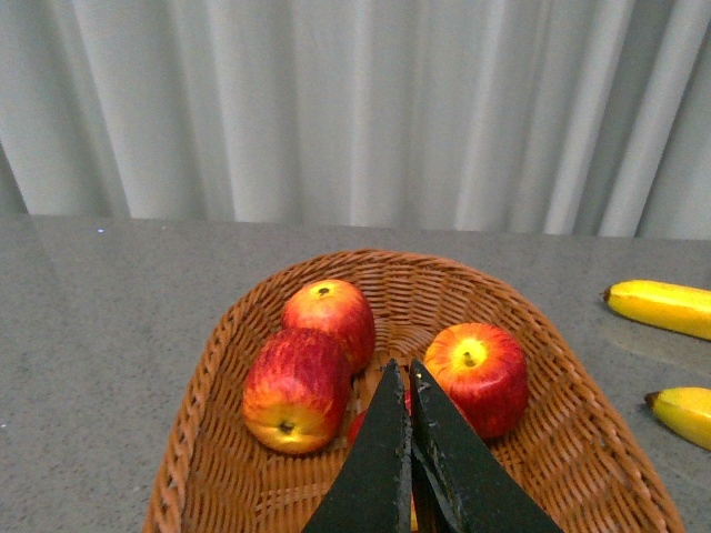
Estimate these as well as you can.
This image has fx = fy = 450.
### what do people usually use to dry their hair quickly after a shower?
A hair dryer

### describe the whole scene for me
A woven brown basket with several red and yellow apples in it sits on a speckled grey surface, and dark gripper fingers reach in from the bottom of the frame. Two yellow bananas are partly visible at the right edge. A pale grey curtain or panel with vertical folds fills the background.

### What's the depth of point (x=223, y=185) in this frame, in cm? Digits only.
61.1

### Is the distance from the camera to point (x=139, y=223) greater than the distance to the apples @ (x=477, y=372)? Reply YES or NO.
YES

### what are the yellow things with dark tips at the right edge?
They look like bananas, partly cut off by the frame.

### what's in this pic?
A brown wicker basket of red and yellow apples sits on a grey speckled surface, with bananas off to the right and a dark gripper in front.

